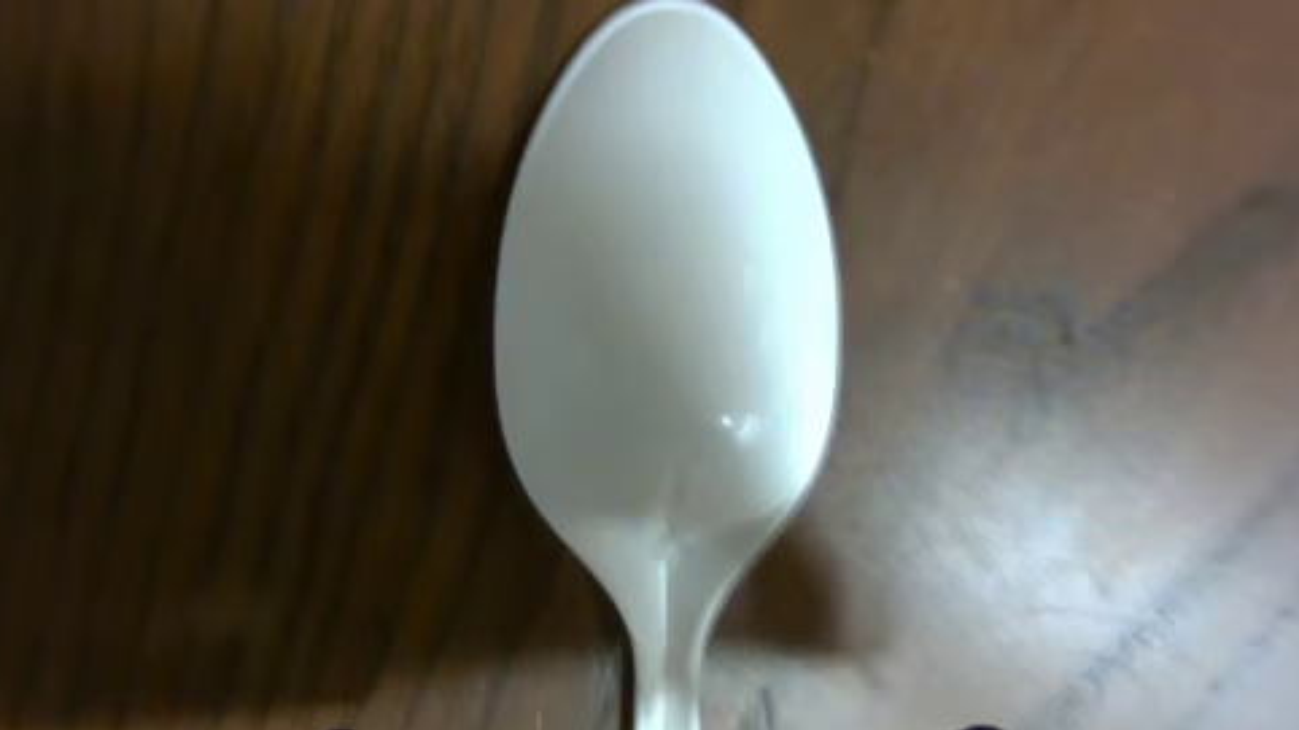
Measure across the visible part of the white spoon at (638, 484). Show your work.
Physical span: about 3.3 cm
Edge pixels: (524, 484), (807, 484)
Span in the image = 807 - 524 = 283 px
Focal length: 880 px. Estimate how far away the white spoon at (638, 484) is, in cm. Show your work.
Distance = focal length * physical span / span in the image = 880 * 3.3 / 283 = 10.3 cm
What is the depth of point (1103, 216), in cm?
9.9
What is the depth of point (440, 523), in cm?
10.4
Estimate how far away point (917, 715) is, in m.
0.117
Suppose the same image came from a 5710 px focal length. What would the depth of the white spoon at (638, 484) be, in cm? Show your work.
Distance = focal length * physical span / span in the image = 5710 * 3.3 / 283 = 66.6 cm
